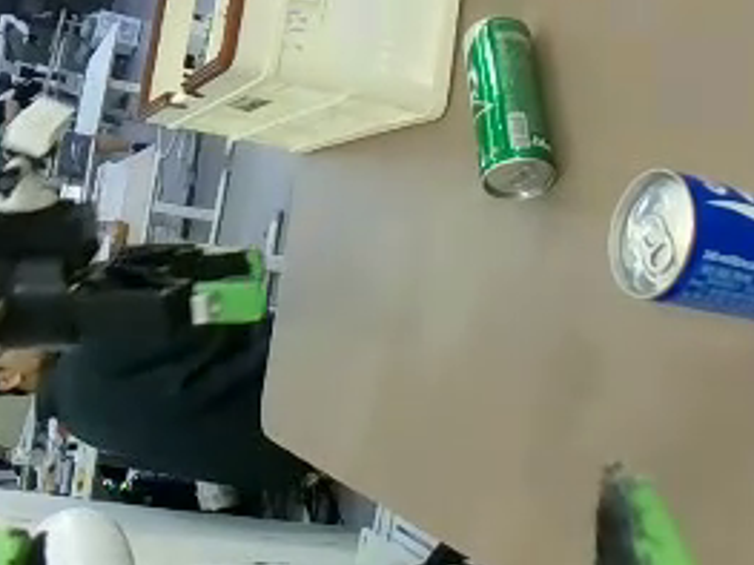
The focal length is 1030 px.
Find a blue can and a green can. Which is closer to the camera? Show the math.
Blue can: pixel (715, 248), depth ≈ 38.1 cm
Green can: pixel (517, 164), depth ≈ 69.7 cm
Depths: 38.1 < 69.7
Closer to the camera: blue can
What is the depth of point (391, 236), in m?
0.957
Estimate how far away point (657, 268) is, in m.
0.393
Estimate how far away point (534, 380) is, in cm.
69.7
